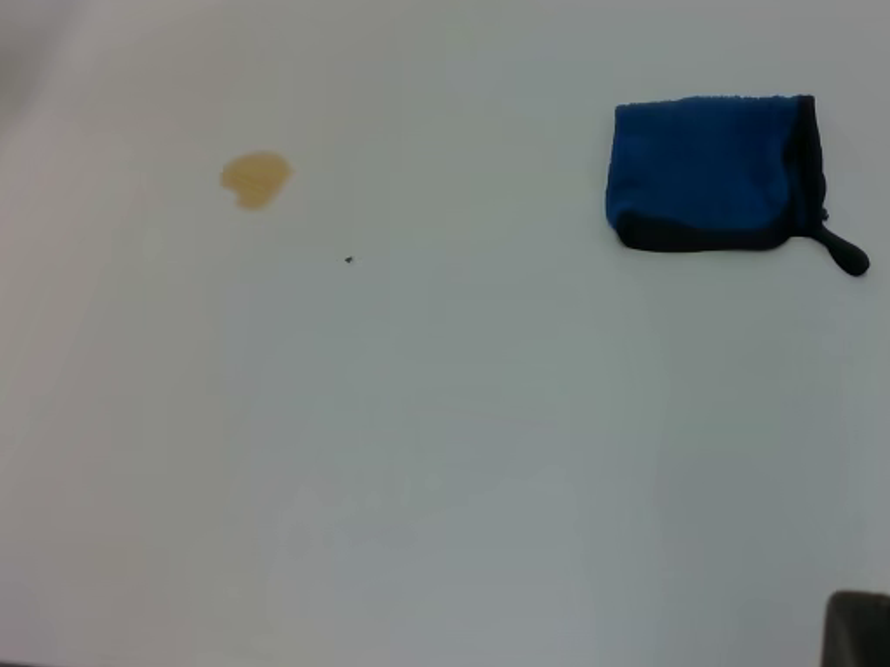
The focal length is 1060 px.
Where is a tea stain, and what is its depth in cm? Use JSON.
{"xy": [253, 178], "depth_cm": 63.7}
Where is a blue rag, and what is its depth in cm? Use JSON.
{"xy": [709, 171], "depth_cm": 62.2}
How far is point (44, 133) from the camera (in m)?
0.659
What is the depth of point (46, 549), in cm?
51.0
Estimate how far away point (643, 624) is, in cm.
48.4
